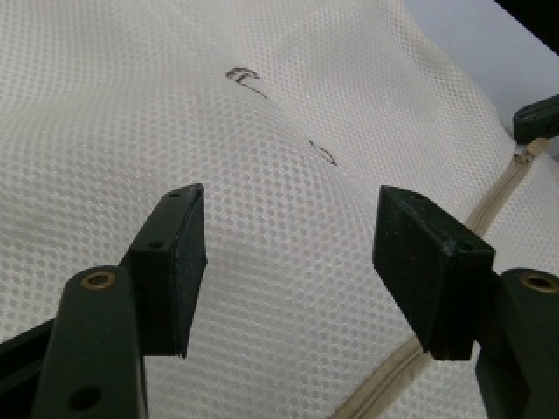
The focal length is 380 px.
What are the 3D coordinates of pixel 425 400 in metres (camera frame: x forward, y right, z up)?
(0.183, 0.069, -0.090)

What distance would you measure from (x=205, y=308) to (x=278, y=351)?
0.036 meters

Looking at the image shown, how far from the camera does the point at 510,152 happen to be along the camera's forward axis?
298 millimetres

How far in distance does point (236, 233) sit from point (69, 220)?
0.230 feet

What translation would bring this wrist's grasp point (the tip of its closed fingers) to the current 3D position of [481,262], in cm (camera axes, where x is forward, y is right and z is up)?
(-3.6, 3.7, -0.8)

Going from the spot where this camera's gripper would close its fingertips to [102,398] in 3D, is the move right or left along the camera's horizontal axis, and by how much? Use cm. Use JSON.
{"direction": "left", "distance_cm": 2.5}

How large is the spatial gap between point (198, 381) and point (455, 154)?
0.236 metres

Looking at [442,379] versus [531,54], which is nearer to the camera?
[442,379]

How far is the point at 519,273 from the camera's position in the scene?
0.076 m

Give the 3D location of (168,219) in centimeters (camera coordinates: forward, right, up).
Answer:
(8.9, -2.6, -0.2)

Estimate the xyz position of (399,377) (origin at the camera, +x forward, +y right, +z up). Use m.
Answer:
(0.174, 0.054, -0.076)

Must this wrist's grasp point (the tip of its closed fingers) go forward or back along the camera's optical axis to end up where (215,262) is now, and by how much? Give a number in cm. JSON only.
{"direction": "forward", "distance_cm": 4.8}

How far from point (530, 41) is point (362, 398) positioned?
0.427 meters

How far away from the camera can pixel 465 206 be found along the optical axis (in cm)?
26.2

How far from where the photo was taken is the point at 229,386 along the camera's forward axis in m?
0.146

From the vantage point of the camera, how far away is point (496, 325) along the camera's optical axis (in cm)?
7.4

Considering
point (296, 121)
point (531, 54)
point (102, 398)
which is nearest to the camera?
point (102, 398)

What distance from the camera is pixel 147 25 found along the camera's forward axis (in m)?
0.212

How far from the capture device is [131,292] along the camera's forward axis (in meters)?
0.069

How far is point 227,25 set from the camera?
25.6 cm

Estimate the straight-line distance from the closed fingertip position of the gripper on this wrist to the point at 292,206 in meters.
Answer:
0.062

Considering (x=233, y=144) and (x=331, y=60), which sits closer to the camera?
(x=233, y=144)

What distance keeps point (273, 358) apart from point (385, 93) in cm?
20.9

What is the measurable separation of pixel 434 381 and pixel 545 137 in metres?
0.218

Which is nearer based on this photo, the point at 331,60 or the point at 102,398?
the point at 102,398

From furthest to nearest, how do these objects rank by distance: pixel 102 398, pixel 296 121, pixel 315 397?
pixel 296 121 > pixel 315 397 > pixel 102 398

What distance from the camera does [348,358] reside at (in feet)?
0.548
